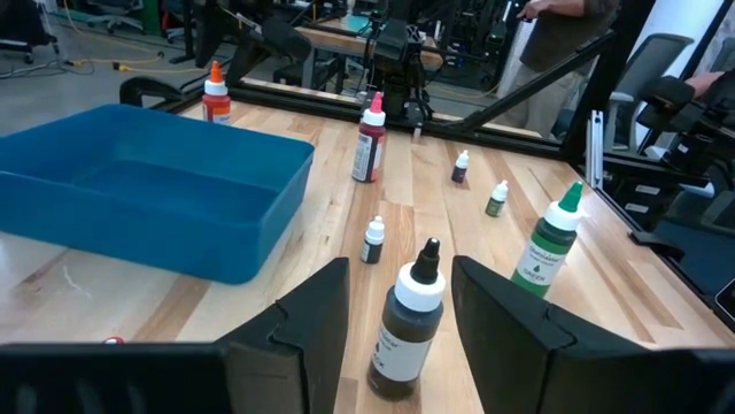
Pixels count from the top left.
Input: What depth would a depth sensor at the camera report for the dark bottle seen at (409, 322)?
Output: About 21.2 cm.
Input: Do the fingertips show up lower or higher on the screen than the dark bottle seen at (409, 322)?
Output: Higher.
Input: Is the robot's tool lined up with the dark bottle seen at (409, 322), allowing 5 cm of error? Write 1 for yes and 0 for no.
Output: 0
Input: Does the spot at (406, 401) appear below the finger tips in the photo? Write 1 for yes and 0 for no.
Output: 1.
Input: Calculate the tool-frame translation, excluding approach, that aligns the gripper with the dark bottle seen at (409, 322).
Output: Right 1.2 cm, down 7.7 cm.
